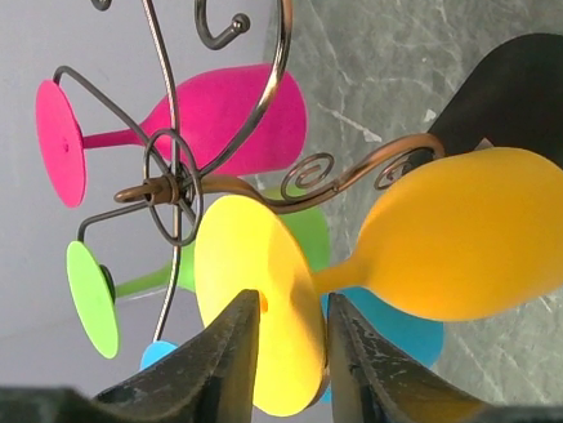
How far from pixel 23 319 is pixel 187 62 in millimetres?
374

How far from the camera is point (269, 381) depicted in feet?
0.548

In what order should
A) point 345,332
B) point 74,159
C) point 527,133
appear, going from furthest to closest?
1. point 527,133
2. point 74,159
3. point 345,332

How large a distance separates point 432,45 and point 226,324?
0.438 m

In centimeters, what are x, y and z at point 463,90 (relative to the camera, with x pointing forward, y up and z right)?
(44.2, 10.5, 15.9)

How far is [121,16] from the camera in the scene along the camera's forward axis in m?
0.543

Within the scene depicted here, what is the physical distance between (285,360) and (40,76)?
472 millimetres

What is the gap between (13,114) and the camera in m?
0.519

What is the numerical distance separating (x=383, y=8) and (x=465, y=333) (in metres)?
0.339

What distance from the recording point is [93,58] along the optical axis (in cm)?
54.5

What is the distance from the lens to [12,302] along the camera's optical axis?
1.991 feet

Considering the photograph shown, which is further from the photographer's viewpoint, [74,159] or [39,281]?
[39,281]

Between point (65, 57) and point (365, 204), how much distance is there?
0.352 metres

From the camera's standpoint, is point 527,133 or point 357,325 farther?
point 527,133

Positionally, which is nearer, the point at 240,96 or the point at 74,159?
the point at 74,159

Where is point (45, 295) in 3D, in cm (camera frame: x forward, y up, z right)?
(63.3, -10.6, -29.5)

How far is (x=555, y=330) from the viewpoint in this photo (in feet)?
1.392

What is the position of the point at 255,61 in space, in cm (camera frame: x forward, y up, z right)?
(67.2, 19.6, -3.3)

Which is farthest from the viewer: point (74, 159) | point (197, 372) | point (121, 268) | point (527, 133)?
point (121, 268)

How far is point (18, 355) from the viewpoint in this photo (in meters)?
0.597

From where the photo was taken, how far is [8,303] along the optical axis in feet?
1.982

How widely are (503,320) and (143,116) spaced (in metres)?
0.455

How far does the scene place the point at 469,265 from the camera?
18.9 cm
